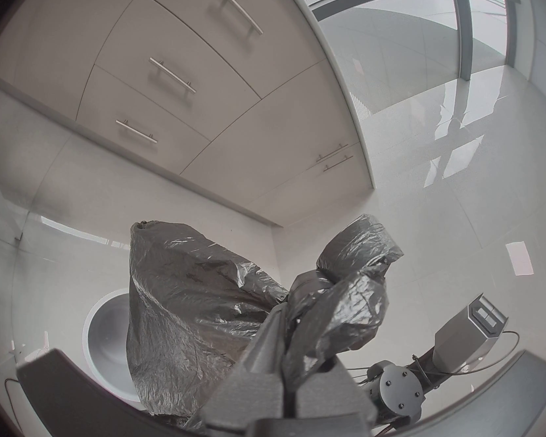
* **depth order the spot at <342, 142> vs the spot at <390, 228> - farther:** the spot at <390, 228>
* **shallower of the spot at <423, 325> and the spot at <379, 206>:** the spot at <423, 325>
* **camera depth of the spot at <217, 134>:** 20.4 inches
* **farther from viewpoint the spot at <231, 146> vs the spot at <256, 109>:** the spot at <231, 146>
